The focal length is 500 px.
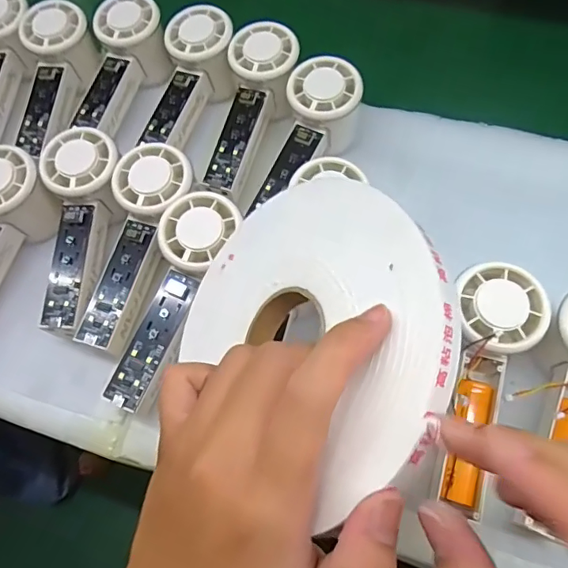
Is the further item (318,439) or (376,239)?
(376,239)

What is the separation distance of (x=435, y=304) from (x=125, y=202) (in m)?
0.255

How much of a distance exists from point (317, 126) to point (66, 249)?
207mm

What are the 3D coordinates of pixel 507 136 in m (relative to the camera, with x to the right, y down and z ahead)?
(0.191, -0.126, 0.429)

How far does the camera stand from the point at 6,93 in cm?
45.7

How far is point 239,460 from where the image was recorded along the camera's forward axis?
168mm

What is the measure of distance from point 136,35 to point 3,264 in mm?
220

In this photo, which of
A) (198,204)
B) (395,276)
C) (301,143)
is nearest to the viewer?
(395,276)

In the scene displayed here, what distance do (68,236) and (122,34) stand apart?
7.55 inches

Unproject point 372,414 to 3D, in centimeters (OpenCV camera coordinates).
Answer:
(3.0, 4.4, 17.0)

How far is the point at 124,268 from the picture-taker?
35.2 centimetres

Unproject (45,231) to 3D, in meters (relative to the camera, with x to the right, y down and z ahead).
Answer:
(-0.190, -0.042, 0.399)

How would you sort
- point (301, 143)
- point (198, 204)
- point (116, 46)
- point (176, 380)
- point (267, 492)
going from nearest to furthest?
point (267, 492) < point (176, 380) < point (198, 204) < point (301, 143) < point (116, 46)

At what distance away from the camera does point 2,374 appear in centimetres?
36.6

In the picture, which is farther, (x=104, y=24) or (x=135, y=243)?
(x=104, y=24)

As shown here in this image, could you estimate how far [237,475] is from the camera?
166 millimetres

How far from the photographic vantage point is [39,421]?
1.140 feet

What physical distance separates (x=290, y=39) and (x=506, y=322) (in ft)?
0.905

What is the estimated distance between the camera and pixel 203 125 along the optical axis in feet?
1.487

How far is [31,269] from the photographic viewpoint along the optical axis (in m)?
0.395

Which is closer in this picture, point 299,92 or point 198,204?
point 198,204

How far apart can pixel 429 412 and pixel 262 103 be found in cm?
31.4

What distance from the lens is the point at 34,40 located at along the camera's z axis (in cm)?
43.0
